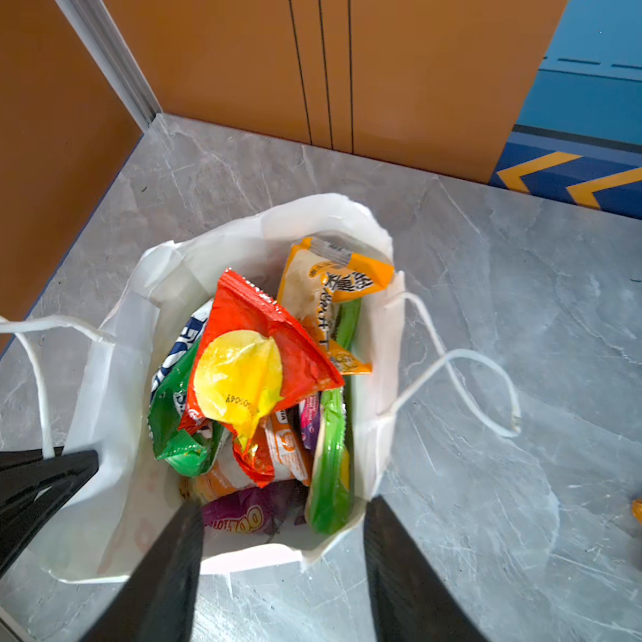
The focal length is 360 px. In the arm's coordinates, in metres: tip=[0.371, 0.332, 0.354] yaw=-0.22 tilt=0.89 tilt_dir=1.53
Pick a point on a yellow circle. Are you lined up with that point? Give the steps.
Yellow circle: pixel (253, 367)
Going straight down, the gripper lands at: (326, 494)
Error right in the picture ≈ -0.029 m
Error up in the picture ≈ 0.056 m
Picture right, in the arm's axes = (cos(yaw), sin(yaw)) = (cos(-0.22), sin(-0.22)) = (0.976, -0.218)
Picture up, in the arm's axes = (-sin(yaw), cos(yaw)) = (0.218, 0.976)
Move = error right × picture right + error up × picture up = -0.029 × (0.976, -0.218) + 0.056 × (0.218, 0.976) = (-0.016, 0.061) m
New position = tip + move = (0.371, 0.332) + (-0.016, 0.061) = (0.355, 0.393) m
Length of the move = √((-0.016)² + 0.061²) = 0.063 m
Lined up (within 0.02 m)? 0.063 ≥ 0.02, so no
